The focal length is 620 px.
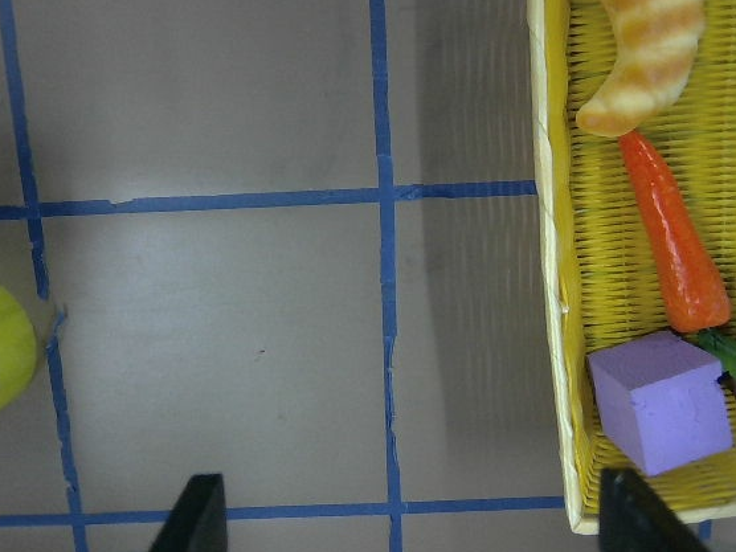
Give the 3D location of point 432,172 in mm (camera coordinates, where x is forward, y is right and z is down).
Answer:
(411, 43, -69)

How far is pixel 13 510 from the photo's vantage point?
466 millimetres

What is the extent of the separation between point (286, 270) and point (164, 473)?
18.1 cm

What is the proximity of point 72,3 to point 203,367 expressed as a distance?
0.257 meters

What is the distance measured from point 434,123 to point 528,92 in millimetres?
64

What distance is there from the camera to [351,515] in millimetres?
465

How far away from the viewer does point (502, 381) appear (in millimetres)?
442

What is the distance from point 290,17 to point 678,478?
0.392 metres

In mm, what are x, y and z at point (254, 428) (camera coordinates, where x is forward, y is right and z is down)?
(450, -83, 111)

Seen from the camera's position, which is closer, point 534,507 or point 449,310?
point 449,310

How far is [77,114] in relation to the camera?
404 millimetres

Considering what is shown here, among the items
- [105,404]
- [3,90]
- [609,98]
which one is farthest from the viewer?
[105,404]

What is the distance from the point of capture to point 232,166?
0.410 meters

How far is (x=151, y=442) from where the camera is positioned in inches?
17.83

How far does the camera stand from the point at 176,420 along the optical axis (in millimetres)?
449

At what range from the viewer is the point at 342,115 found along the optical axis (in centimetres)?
40.3

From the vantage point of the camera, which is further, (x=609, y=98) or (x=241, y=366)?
(x=241, y=366)

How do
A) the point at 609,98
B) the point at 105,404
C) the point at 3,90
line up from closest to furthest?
the point at 609,98 < the point at 3,90 < the point at 105,404

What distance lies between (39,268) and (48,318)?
3.7cm

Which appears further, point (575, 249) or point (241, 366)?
point (241, 366)

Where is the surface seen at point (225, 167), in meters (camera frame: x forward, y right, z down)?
(0.410, -0.096, -0.073)

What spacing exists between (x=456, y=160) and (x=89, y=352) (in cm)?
29.2

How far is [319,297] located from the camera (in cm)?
42.9
